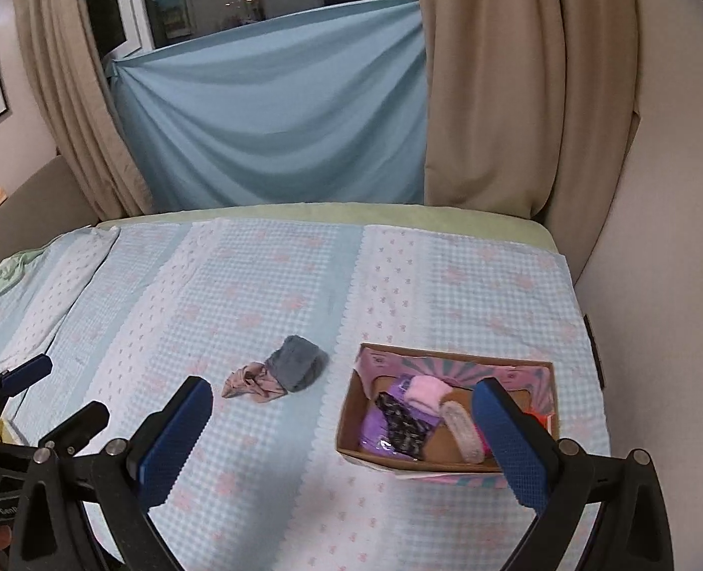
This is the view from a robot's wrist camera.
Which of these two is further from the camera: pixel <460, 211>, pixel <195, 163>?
Pixel <195, 163>.
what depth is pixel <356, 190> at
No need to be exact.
1096 millimetres.
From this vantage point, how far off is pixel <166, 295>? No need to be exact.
712 millimetres.
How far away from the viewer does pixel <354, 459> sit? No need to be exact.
364 millimetres.
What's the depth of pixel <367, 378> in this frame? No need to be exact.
474 millimetres.
